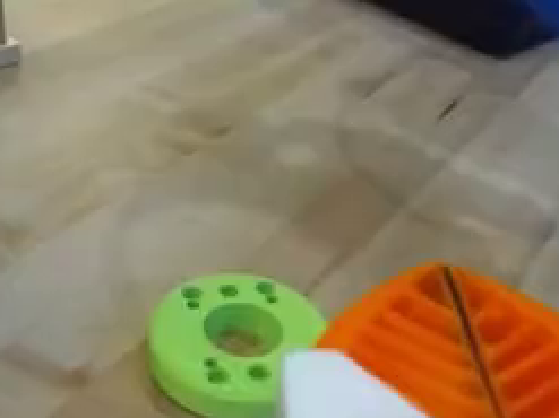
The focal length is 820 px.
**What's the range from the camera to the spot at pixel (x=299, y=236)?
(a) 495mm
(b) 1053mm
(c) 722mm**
a

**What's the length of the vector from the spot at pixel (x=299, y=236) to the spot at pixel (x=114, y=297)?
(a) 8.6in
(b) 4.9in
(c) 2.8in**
b

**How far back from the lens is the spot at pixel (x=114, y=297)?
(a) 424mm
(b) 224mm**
a

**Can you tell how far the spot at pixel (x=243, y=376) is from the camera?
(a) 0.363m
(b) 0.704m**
a

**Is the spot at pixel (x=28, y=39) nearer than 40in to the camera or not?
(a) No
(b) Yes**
b

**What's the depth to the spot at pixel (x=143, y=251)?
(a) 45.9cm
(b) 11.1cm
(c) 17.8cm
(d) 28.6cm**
a

